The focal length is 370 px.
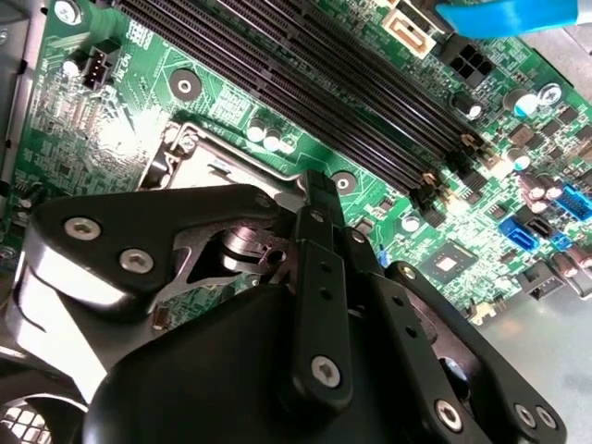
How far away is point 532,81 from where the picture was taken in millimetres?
133

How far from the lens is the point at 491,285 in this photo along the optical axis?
0.635 ft

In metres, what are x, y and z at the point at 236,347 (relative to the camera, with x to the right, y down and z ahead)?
(-0.011, 0.024, 0.068)

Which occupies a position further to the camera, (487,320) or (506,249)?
(487,320)

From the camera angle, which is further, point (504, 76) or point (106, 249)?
point (504, 76)

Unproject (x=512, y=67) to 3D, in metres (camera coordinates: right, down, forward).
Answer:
(0.078, -0.055, 0.130)

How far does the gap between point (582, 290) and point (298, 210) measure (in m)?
0.148

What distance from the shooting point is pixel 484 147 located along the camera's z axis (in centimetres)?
13.1

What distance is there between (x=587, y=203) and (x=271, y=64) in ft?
0.477

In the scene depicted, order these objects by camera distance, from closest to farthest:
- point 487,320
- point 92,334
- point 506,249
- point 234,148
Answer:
1. point 92,334
2. point 234,148
3. point 506,249
4. point 487,320

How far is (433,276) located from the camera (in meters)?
0.190

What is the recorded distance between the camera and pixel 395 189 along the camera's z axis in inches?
6.09

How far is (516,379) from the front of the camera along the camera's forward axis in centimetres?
9.1

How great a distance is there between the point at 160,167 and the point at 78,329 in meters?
0.099

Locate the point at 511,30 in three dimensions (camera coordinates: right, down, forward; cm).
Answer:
(4.9, -4.3, 8.2)

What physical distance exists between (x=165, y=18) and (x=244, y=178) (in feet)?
0.210

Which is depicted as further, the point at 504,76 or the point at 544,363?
the point at 544,363

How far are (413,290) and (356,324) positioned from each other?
0.032 metres

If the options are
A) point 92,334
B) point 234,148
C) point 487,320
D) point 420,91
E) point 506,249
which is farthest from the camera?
point 487,320

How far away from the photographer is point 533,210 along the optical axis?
151 mm

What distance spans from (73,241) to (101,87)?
0.285ft

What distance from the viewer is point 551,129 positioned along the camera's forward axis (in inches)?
5.58

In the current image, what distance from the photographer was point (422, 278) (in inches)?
4.79
